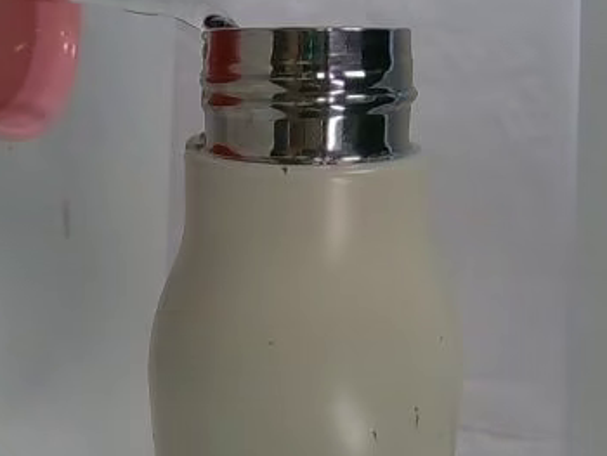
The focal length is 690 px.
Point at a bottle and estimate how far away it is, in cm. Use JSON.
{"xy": [306, 377], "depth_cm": 12.6}
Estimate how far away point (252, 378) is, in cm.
12.8
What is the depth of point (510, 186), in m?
0.516
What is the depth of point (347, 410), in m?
0.127
